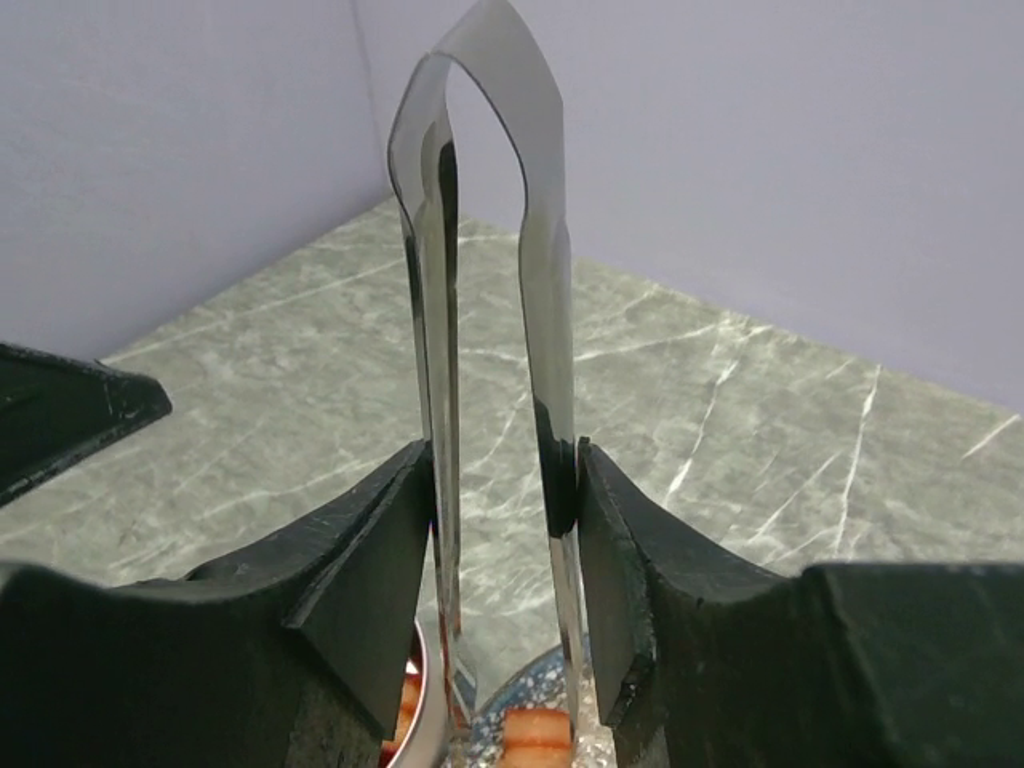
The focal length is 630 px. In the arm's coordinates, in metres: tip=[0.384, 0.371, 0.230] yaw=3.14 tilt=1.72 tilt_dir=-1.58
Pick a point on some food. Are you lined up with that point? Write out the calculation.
Food: pixel (538, 740)
Going straight down, the gripper lands at: (547, 750)
Gap right in the picture ≈ -0.004 m
Gap up in the picture ≈ 0.004 m
Picture right, in the arm's axes = (cos(yaw), sin(yaw)) = (cos(3.14), sin(3.14)) = (-1.000, 0.002)
Picture up, in the arm's axes = (-sin(yaw), cos(yaw)) = (-0.002, -1.000)
Move = gap right × picture right + gap up × picture up = -0.004 × (-1.000, 0.002) + 0.004 × (-0.002, -1.000) = (0.004, -0.004) m
New position = tip + move = (0.384, 0.371) + (0.004, -0.004) = (0.388, 0.367) m
Length of the move = √(0.004² + (-0.004)²) = 0.006 m
Lined up (within 0.02 m)? 0.006 < 0.02, so yes
